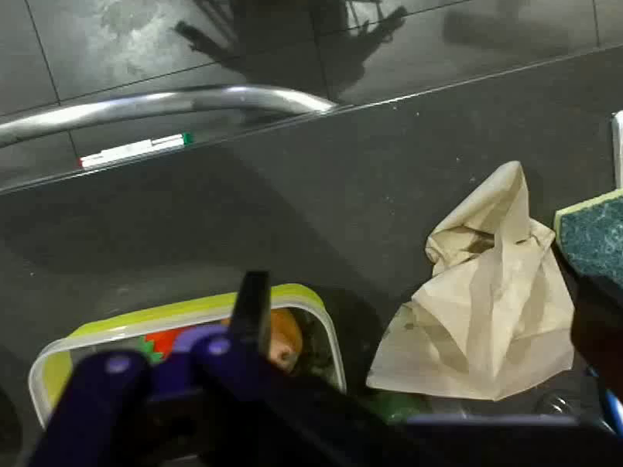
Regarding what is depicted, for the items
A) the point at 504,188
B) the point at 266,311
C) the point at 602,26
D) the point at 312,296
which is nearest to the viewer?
the point at 266,311

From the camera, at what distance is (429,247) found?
46.4cm

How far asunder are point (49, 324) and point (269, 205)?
21.9cm

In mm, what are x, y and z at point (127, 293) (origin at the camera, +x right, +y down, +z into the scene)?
(-157, 51, 487)

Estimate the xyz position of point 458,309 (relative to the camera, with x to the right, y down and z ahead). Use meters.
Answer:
(0.107, 0.056, 0.411)

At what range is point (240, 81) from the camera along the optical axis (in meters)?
1.316

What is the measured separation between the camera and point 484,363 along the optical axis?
0.400 m

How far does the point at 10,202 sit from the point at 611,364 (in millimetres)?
466

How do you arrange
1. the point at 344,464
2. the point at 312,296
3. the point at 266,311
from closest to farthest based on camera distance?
the point at 344,464 < the point at 266,311 < the point at 312,296

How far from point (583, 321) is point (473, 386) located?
0.294 m

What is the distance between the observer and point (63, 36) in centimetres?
129.9

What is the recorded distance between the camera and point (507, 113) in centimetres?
44.9

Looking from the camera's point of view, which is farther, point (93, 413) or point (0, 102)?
point (0, 102)

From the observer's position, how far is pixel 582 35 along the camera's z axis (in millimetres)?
1259

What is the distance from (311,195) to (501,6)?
100.7 centimetres

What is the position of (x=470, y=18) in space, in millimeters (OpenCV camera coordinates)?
(355, -480, 1259)

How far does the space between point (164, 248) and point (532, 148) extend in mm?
313

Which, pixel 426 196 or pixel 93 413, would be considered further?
pixel 426 196

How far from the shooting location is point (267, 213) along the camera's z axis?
469 millimetres

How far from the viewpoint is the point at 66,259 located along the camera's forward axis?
48.1 cm

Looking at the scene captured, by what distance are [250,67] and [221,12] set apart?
0.434ft

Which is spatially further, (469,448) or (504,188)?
(504,188)

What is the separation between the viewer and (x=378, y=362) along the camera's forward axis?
473 millimetres
